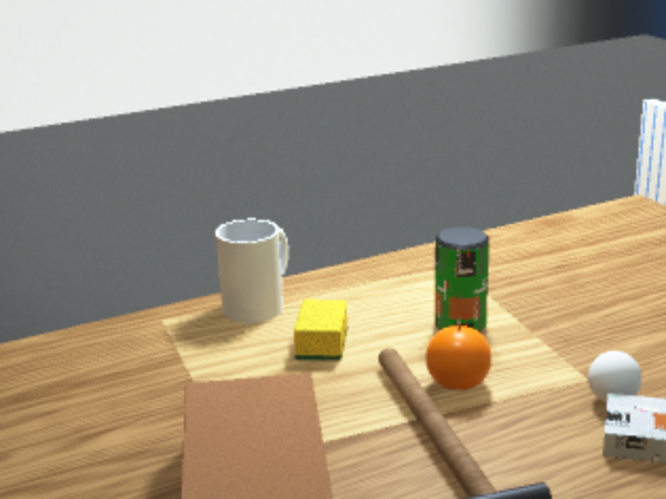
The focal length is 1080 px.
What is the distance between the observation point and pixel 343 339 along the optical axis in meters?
1.300

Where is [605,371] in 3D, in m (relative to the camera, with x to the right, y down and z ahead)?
(0.292, 0.131, 1.140)

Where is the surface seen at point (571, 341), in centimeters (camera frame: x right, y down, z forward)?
(29.2, 11.3, 130.4)

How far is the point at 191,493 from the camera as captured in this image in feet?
3.016

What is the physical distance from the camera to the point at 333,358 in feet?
4.186

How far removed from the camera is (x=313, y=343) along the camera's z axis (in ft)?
4.169

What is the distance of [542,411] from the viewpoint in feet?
3.800

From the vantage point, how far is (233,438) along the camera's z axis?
99.7 cm

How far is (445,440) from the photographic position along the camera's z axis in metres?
1.068

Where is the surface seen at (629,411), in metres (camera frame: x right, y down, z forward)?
(0.306, 0.168, 1.100)

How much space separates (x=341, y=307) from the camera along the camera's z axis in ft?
4.324

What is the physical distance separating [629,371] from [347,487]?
332mm

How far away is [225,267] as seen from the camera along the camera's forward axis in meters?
1.361
